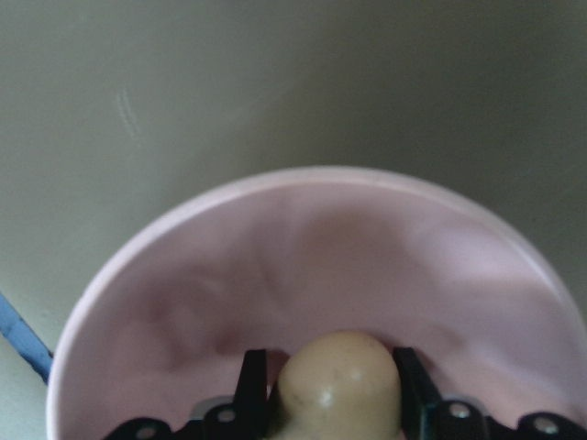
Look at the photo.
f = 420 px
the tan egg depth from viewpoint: 14.5cm
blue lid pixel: can't see any blue lid
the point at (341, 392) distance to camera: 14.5cm
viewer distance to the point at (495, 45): 13.9cm
